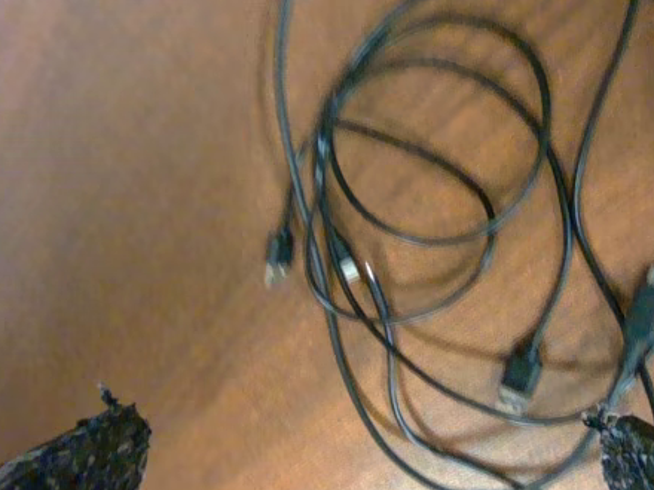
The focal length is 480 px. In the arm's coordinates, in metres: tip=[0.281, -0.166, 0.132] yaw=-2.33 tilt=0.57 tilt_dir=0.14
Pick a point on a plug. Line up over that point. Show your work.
Plug: pixel (522, 367)
Going straight down, the gripper lands at: (521, 313)
Error right in the picture ≈ 0.002 m
Error up in the picture ≈ -0.023 m
Picture right, in the arm's axes = (cos(yaw), sin(yaw)) = (cos(-2.33), sin(-2.33)) = (-0.688, -0.725)
Picture up, in the arm's axes = (-sin(yaw), cos(yaw)) = (0.725, -0.688)
Move = error right · picture right + error up · picture up = 0.002 · (-0.688, -0.725) + (-0.023) · (0.725, -0.688) = (-0.018, 0.014) m
Target = tip + move = (0.281, -0.166) + (-0.018, 0.014) = (0.263, -0.152) m
Distance to move = √((-0.018)² + 0.014²) = 0.023 m
Lined up before the move (within 0.02 m)? 0.023 ≥ 0.02, so no
